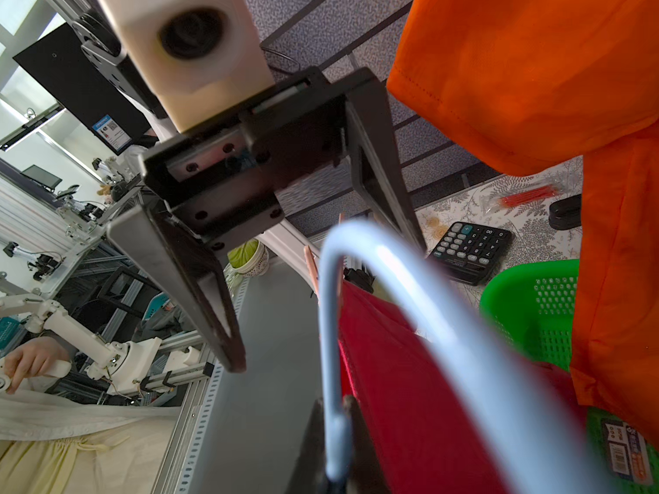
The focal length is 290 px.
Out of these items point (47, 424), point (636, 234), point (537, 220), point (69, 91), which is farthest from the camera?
point (47, 424)

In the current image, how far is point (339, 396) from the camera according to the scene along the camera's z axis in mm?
80

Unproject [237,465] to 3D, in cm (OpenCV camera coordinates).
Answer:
(-18.1, 40.3, 57.9)

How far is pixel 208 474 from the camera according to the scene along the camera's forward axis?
1.981 ft

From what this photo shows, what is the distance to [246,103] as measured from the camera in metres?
0.139

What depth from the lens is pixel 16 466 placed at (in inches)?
30.12

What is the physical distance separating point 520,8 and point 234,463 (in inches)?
28.97

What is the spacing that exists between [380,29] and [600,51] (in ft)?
1.496

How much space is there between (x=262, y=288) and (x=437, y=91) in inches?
30.15

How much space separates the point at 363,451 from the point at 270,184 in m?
0.131

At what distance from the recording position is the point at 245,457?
57.8 cm

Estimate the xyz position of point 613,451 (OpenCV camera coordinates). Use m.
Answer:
(0.315, 0.211, 0.318)

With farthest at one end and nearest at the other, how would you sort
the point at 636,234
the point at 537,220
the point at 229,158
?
the point at 537,220
the point at 636,234
the point at 229,158

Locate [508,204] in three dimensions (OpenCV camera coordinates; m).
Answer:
(0.363, -0.080, 0.588)

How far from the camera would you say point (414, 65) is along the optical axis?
0.184 metres

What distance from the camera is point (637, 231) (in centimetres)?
22.4

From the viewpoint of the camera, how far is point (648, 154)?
0.652 ft

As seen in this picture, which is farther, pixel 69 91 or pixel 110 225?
pixel 69 91

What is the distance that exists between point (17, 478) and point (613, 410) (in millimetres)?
1249

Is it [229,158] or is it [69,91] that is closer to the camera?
[229,158]

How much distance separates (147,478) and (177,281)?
87.6 cm

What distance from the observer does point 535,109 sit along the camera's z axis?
0.552 feet
